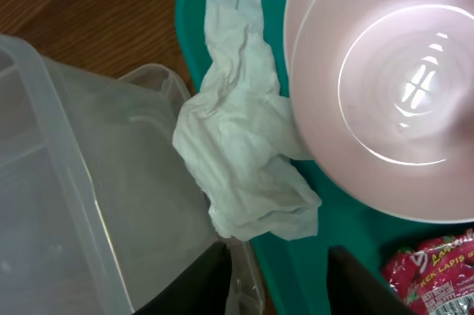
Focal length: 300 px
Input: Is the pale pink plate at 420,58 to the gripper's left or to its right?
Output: right
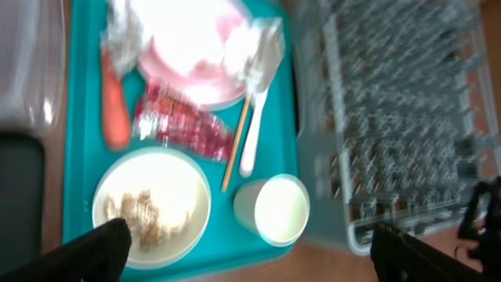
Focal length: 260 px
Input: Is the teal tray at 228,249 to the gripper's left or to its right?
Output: left
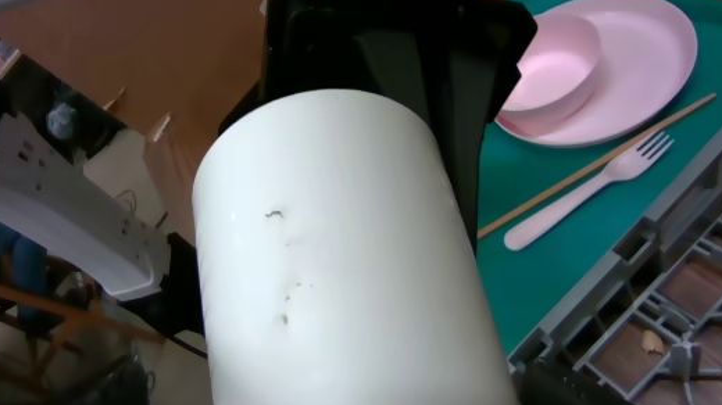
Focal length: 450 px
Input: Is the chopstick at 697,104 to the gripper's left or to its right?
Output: right
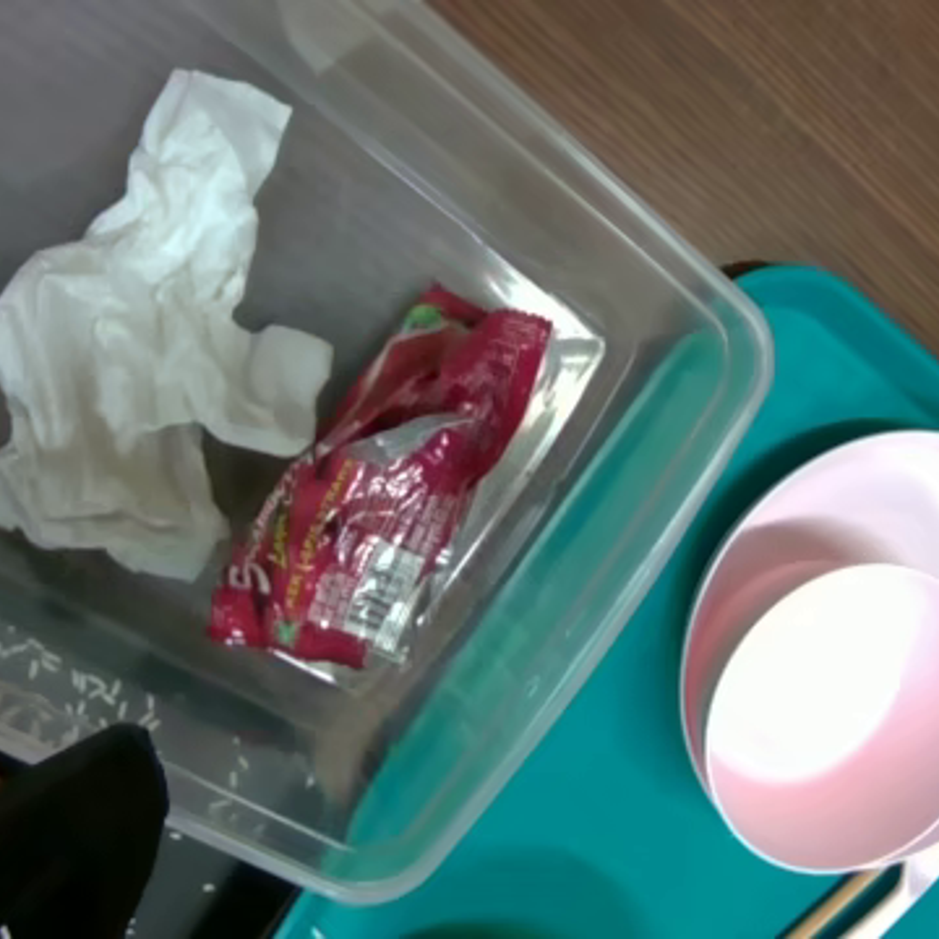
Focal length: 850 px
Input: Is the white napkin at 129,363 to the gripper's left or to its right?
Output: left
